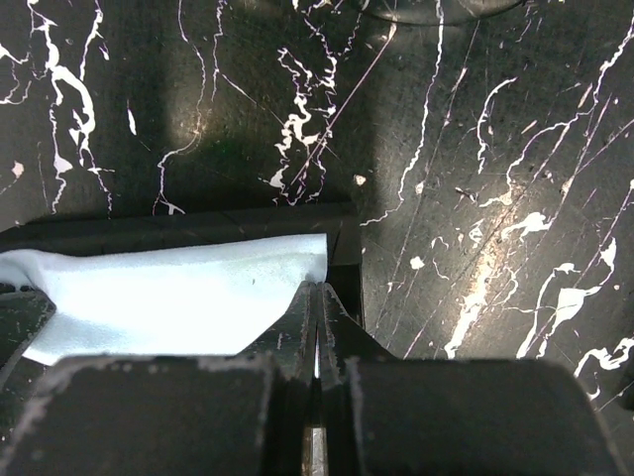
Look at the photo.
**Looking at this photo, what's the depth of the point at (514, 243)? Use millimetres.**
About 181 mm.

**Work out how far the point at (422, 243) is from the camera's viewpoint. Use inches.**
About 7.2 in.

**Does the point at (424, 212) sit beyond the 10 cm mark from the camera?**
Yep.

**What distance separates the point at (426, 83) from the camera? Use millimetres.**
About 159 mm.

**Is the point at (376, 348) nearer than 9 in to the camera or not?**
Yep.

